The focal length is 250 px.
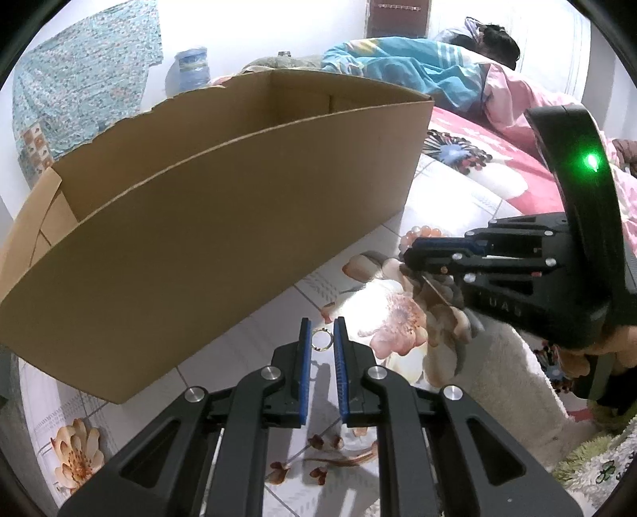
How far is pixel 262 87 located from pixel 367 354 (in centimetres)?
31.5

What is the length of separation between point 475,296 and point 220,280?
0.127 meters

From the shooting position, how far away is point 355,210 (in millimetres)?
160

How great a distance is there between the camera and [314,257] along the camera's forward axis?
164mm

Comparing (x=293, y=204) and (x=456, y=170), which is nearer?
(x=293, y=204)

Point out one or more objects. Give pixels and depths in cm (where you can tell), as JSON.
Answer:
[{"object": "small ring", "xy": [322, 341]}, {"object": "cardboard box", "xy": [223, 222], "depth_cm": 9.0}]

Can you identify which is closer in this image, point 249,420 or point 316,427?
point 249,420

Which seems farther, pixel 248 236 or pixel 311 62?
pixel 311 62

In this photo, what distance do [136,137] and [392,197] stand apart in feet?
0.871

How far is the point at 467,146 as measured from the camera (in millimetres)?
275

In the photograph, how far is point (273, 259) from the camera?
133 millimetres

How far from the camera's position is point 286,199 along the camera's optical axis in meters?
0.107

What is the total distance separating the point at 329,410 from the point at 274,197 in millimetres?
114

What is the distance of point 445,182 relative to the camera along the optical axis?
23.9 cm

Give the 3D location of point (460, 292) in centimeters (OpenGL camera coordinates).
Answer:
(11.0, -1.9, -16.8)

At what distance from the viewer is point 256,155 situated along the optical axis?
0.080 metres

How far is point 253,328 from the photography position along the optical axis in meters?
0.149

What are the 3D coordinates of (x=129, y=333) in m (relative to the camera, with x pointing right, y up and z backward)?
(-0.087, -0.030, -0.085)
